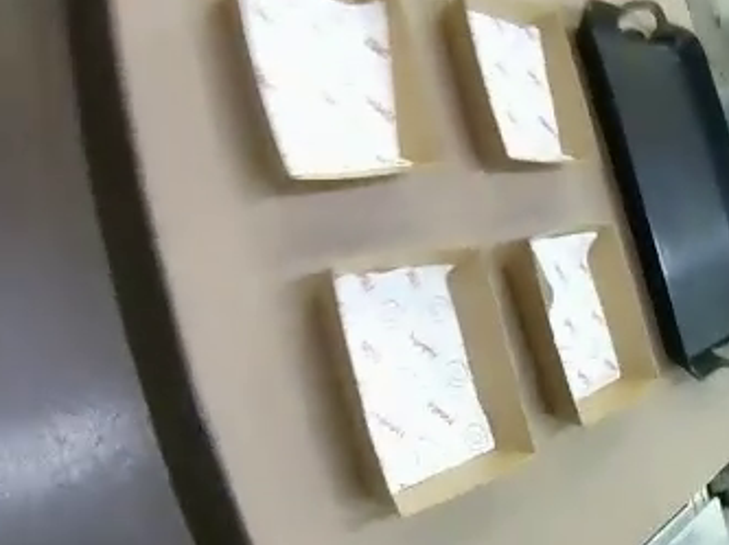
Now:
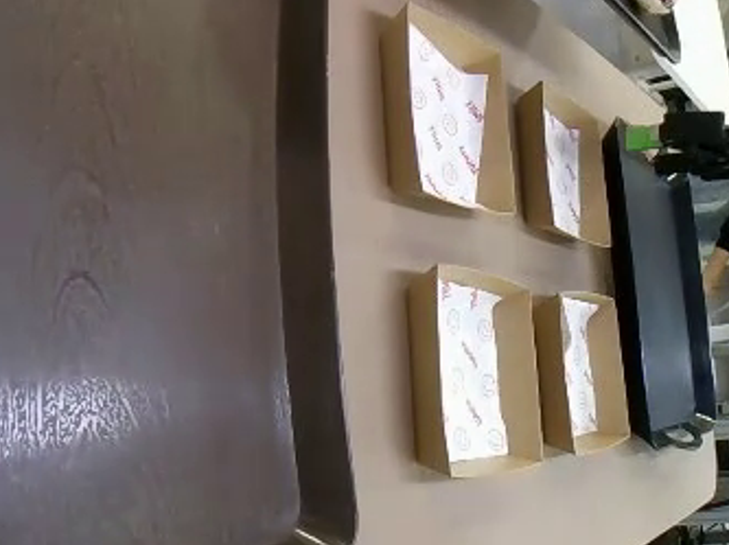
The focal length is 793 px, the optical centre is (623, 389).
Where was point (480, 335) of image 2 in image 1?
[434, 317]
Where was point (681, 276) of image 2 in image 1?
[711, 158]
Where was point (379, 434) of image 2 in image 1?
[305, 484]
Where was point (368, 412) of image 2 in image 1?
[283, 464]
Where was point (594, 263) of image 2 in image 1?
[591, 177]
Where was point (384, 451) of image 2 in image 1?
[315, 503]
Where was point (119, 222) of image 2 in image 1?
out of view
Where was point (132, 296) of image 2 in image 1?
out of view
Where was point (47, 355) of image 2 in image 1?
out of view
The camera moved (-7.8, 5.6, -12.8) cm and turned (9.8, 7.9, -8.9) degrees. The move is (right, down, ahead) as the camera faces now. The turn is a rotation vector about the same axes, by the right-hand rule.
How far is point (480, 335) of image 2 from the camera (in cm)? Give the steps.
In image 1: (434, 317)
Lens distortion: small
With the camera's turn undone = (434, 317) rotated by (-9.8, -7.9, 8.9) degrees = (318, 414)
Disparity in x = 318 - 480 = -162 px
Pixels from centre = 318 - 623 = -305 px
Depth = (focal length × move right - pixels from centre × move ahead) / disparity = (793 × (-7.8) - (-305) × (-12.8)) / (-162) = (-6185.4 - 3904) / (-162) = -10089.4 / (-162) = 62.3 cm
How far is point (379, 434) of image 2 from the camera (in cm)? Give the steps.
In image 1: (305, 484)
Lens distortion: too large to triangulate
Depth ≈ 48.7 cm
